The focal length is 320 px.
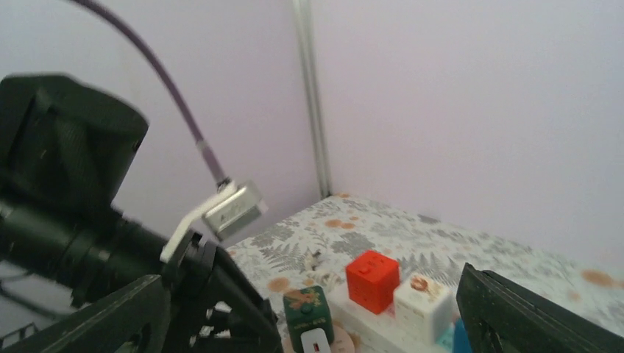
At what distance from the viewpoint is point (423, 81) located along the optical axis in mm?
639

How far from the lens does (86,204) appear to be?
197 millimetres

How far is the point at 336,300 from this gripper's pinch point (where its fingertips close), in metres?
0.428

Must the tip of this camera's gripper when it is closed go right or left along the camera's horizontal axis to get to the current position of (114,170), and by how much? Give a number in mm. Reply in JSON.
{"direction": "left", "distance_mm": 127}

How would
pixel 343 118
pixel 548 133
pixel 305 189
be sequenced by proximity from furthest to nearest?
pixel 305 189
pixel 343 118
pixel 548 133

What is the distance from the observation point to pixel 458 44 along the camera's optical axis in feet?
1.851

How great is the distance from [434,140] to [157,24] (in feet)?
1.982

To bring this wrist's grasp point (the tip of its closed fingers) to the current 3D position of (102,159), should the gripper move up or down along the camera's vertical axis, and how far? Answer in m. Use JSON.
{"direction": "up", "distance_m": 0.046}

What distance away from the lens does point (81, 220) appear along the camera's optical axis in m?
0.208

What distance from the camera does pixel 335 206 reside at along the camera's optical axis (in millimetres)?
872

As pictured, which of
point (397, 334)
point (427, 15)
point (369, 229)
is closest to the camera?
point (397, 334)

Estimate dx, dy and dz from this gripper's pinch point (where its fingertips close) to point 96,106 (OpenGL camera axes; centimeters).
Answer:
(-13.4, 7.8, -9.4)

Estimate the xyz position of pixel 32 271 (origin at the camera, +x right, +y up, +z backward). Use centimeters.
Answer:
(-18.0, -5.9, -20.0)

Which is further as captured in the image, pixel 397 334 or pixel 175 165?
pixel 175 165

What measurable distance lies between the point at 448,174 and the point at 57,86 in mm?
655

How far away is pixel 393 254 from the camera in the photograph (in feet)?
2.072

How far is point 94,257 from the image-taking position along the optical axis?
0.661 feet

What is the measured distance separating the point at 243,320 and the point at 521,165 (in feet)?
1.804

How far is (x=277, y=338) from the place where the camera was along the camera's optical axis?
0.776 ft

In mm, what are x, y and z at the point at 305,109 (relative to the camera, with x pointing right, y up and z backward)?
(-24, 197, -889)

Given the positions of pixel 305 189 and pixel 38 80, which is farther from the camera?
pixel 305 189

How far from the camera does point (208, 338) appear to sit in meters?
0.219

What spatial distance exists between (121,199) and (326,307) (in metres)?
0.469

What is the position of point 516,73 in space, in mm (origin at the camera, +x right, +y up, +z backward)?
(333, 174, -511)

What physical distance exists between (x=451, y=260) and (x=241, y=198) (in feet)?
1.647

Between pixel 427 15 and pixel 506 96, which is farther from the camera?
pixel 427 15

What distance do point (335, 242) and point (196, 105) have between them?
0.428 m
